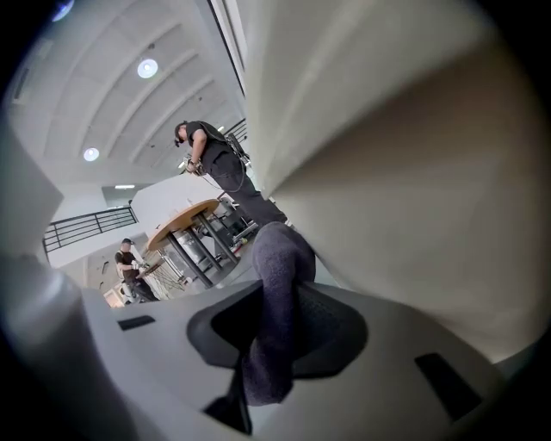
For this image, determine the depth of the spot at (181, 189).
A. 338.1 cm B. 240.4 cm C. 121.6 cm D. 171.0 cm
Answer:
A
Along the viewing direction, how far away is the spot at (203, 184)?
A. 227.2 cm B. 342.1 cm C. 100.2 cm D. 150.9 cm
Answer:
B
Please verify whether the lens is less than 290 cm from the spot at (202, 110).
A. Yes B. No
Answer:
B
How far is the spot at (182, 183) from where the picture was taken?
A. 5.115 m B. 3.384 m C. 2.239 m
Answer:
B
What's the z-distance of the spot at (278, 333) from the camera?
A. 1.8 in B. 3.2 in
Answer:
B
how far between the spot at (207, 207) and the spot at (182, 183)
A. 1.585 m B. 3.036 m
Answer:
B
